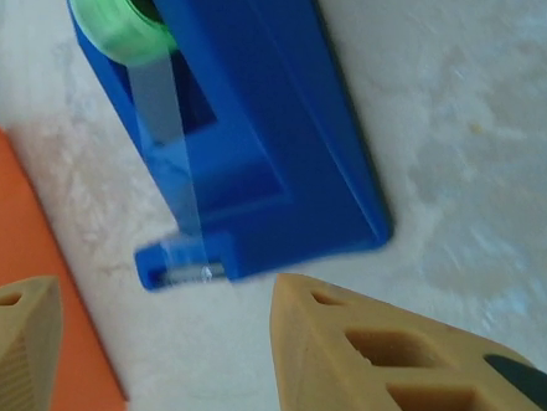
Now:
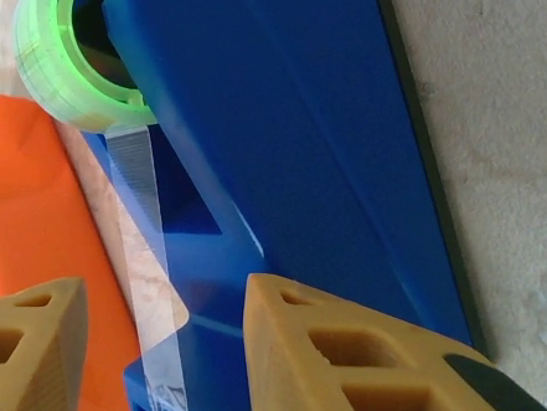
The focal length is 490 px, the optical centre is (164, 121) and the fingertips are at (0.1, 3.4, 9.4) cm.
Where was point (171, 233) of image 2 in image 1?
[191, 136]
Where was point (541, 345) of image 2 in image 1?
[423, 201]
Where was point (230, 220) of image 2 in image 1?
[231, 111]
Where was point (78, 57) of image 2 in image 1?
out of view
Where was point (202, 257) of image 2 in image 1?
[215, 147]
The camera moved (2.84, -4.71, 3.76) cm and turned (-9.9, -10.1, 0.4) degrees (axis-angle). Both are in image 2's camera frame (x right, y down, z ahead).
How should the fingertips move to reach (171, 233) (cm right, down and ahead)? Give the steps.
In image 1: (191, 136)
Lens distortion: small
Without the rotation = (191, 136) rotated by (9.9, 10.1, -0.4) degrees = (280, 49)
Shift in y = 49 - 233 = -184 px
Pixels from centre = 49 - 121 = -72 px
Depth = (focal length × move down - pixels from centre × move ahead) / shift = (490 × (-4.71) - (-72) × 3.76) / (-184) = (-2307.9 - (-270.72)) / (-184) = -2037.18 / (-184) = 11.1 cm
Right of the camera = (x - centre x) × depth / focal length = (171 - 164) × 11.1 / 490 = 0.2 cm
Down from the camera = (y - centre y) × depth / focal length = (233 - 121) × 11.1 / 490 = 2.5 cm
From the fingertips = (right, down, depth) - fingertips = (0.2, 2.5, 11.1) - (0.1, 3.4, 9.4) = (0.1, -0.9, 1.7) cm
Would the fingertips close on that exact spot? no
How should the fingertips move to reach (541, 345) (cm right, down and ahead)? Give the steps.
In image 1: (423, 201)
Lens distortion: small
Without the rotation = (423, 201) rotated by (9.9, 10.1, -0.4) degrees = (542, 118)
Shift in y = 118 - 345 = -227 px
Pixels from centre = 118 - 121 = -3 px
Depth = (focal length × move down - pixels from centre × move ahead) / shift = (490 × (-4.71) - (-3) × 3.76) / (-227) = (-2307.9 - (-11.28)) / (-227) = -2296.62 / (-227) = 10.1 cm
Right of the camera = (x - centre x) × depth / focal length = (541 - 164) × 10.1 / 490 = 7.8 cm
Down from the camera = (y - centre y) × depth / focal length = (345 - 121) × 10.1 / 490 = 4.6 cm
From the fingertips = (right, down, depth) - fingertips = (7.8, 4.6, 10.1) - (0.1, 3.4, 9.4) = (7.7, 1.2, 0.7) cm
Would the fingertips close on that exact spot? no
